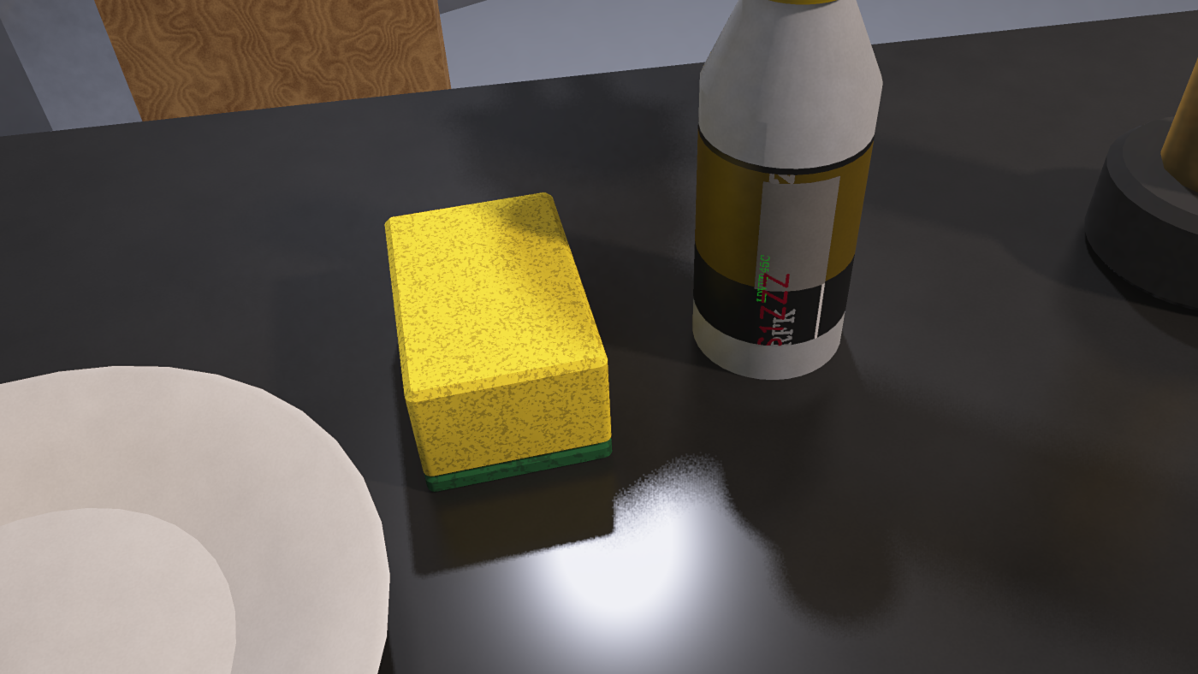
How far back from the lens is the sponge at [496, 342], in cm? Reply in plain English.
Answer:
Around 27.8 centimeters.
Can you tell me whether point [198, 672] or point [1055, 375] is closer to the camera? Reply in plain English.
Answer:
Pretty sure it's point [198, 672].
Camera distance of point [38, 103], in cm? Reply in plain English.
Answer:
I'd say 213.1 centimeters.
From point [198, 672], how far is the sponge at [496, 342], in cm? Reply in plain English.
Answer:
Looks like 11.2 centimeters.
Estimate how far from the lens point [365, 655] is. I need it in cm. Reply in plain English.
Answer:
Somewhere near 23.2 centimeters.
Distance of point [1122, 233] from the lens, in cm? Reply in plain English.
Answer:
33.8 centimeters, roughly.
Checking: how far is point [365, 655] from point [453, 552], in cm? Reply in plain English.
Answer:
Just about 4.8 centimeters.
